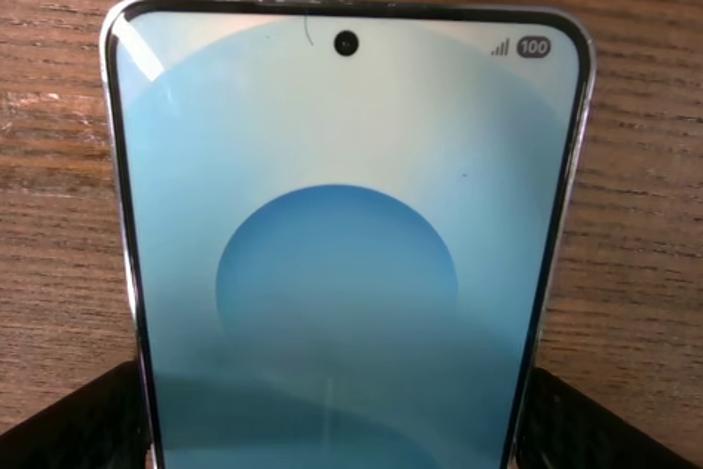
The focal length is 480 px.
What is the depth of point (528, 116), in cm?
7.1
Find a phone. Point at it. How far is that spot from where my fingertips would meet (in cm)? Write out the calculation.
Where the fingertips would meet: at (334, 389), depth ≈ 9.5 cm
Phone: at (346, 134), depth ≈ 7.1 cm
Ahead = object depth - fingertip depth = 7.1 - 9.5 = -2.4 cm
Right of the fingertips ≈ 0.2 cm
Down from the fingertips ≈ -4.6 cm
Straight-line distance = sqrt(ahead^2 + right^2 + down^2) = sqrt((-2.4)^2 + 0.2^2 + (-4.6)^2) = 5.2 cm
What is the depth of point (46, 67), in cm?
7.8
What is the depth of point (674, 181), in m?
0.085
